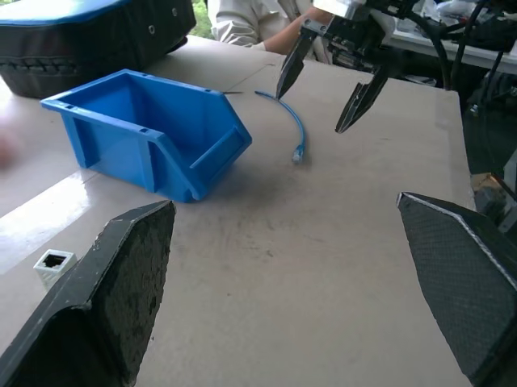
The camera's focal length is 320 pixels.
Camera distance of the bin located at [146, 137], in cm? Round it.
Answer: Roughly 26 cm.
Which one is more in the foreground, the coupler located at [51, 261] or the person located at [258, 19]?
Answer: The coupler.
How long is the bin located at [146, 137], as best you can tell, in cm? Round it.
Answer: Roughly 19 cm.
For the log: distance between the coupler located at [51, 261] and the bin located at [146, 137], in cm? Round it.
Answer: Roughly 12 cm.
